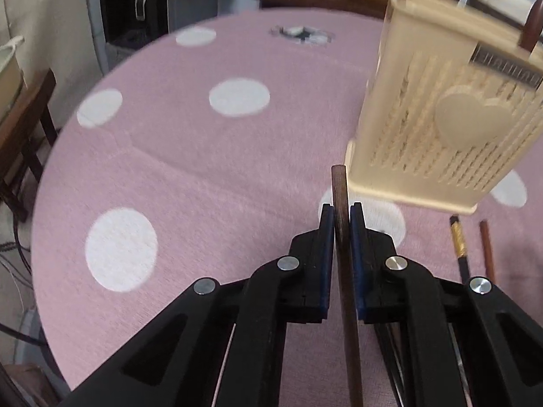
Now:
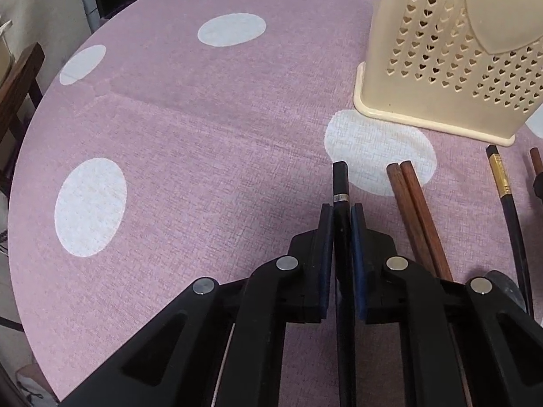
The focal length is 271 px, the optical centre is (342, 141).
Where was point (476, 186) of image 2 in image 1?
[437, 249]
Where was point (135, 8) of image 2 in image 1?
[147, 55]
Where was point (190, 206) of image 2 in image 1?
[213, 259]
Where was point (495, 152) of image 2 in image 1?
[456, 221]
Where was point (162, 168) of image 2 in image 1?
[188, 226]
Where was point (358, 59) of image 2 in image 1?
[348, 136]
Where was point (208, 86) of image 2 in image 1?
[222, 155]
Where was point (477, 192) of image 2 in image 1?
[437, 254]
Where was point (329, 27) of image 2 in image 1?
[324, 101]
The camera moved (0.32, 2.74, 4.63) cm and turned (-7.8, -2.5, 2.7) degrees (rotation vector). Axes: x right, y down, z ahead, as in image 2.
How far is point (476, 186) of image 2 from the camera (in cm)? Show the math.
Same point in image 1: (437, 249)
Lens distortion: too large to triangulate
Depth by eye ≈ 15.8 cm
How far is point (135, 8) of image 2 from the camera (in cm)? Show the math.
Same point in image 1: (147, 55)
Lens distortion: too large to triangulate
Depth by eye ≈ 26.0 cm
